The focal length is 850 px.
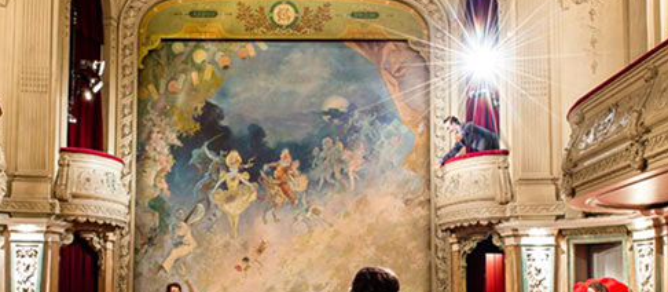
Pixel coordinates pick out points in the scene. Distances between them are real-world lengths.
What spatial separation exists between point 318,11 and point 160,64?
10.9 feet

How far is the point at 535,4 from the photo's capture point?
13.5 metres

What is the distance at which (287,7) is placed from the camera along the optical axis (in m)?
17.2

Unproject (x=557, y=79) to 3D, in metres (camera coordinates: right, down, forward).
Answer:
(3.35, -1.00, 13.21)

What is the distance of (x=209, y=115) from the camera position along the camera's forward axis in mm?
16639

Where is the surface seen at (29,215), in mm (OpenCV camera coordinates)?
(-4547, 1033, 12446)

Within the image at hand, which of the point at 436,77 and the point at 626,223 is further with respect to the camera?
the point at 436,77

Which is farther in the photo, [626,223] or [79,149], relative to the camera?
[79,149]

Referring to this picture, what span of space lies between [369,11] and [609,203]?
26.6ft

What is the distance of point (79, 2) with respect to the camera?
1553 centimetres

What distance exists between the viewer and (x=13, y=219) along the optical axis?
12.2 metres

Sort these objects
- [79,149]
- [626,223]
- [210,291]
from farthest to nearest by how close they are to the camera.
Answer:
[210,291] → [79,149] → [626,223]

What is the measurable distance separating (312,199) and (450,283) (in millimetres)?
3013

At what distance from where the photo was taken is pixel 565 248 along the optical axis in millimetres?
12678

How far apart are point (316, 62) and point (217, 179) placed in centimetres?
304

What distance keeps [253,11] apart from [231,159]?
3.03 meters

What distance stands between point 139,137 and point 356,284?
46.3 ft

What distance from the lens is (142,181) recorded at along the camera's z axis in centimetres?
1629

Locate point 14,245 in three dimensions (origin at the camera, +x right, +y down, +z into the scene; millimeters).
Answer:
(-4705, 1464, 12236)

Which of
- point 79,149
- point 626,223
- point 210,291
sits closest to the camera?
point 626,223

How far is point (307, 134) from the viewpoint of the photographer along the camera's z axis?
658 inches

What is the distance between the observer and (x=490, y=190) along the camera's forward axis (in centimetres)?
1353

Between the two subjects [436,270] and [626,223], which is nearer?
[626,223]
